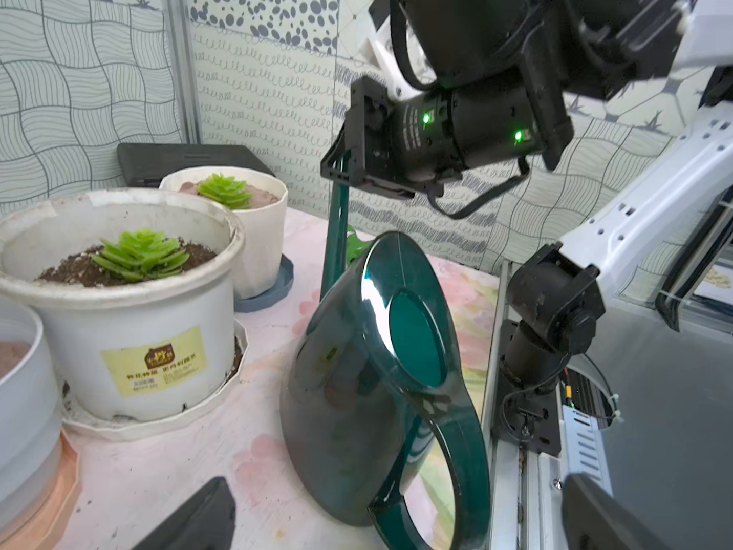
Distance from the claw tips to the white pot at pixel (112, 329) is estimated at 23.9cm.
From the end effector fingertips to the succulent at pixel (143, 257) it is 27.8cm.
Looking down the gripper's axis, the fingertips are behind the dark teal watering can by 9.8cm.
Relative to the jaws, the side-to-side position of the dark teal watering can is 1.3cm left.
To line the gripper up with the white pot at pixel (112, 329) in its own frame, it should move 19.3cm left and 3.4cm down.
